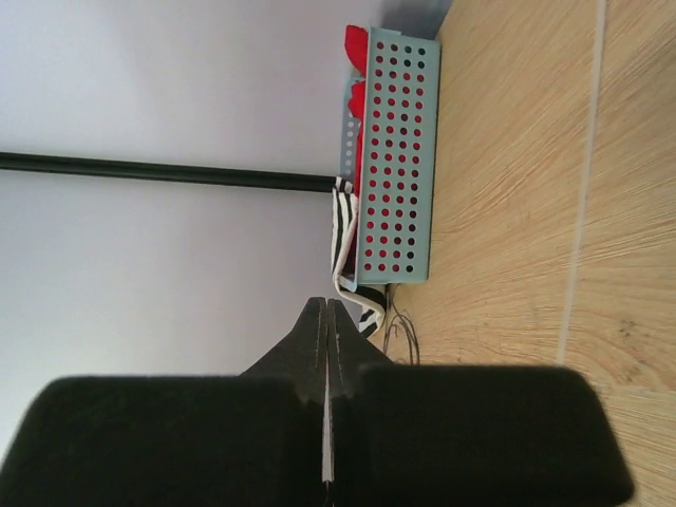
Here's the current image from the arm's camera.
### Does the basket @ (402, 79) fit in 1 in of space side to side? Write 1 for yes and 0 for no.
0

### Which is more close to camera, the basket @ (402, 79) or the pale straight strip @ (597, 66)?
pale straight strip

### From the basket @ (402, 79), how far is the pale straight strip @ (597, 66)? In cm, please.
25.4

